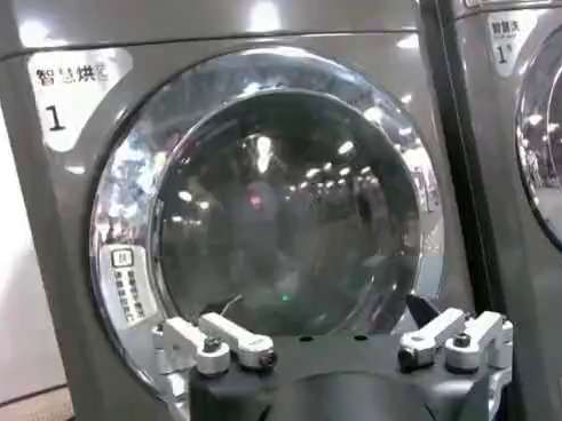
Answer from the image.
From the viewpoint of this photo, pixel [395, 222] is 24.8 inches away.
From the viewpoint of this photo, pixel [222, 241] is 22.7 inches away.
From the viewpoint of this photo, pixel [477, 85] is 26.4 inches away.
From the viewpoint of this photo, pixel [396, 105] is 24.1 inches away.
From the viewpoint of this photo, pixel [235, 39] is 21.6 inches away.
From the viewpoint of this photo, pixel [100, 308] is 19.6 inches away.
